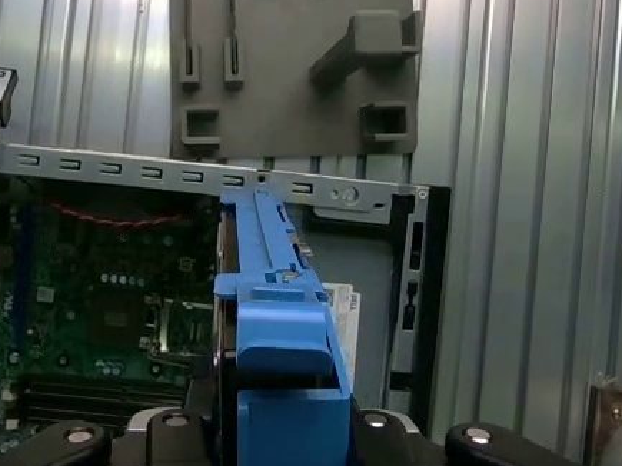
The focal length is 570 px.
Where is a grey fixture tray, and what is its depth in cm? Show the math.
Location: (295, 23)
Edges: (170, 28), (419, 25)
Apparent span = √((419 − 170)² + (28 − 25)²) = 249 px
Actual span ≈ 20.2 cm
Distance = focal length × actual span ÷ apparent span = 570 × 20.2 ÷ 249 = 46.2 cm
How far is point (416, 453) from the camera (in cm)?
10.5
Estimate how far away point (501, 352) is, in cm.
48.7
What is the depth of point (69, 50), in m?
0.478
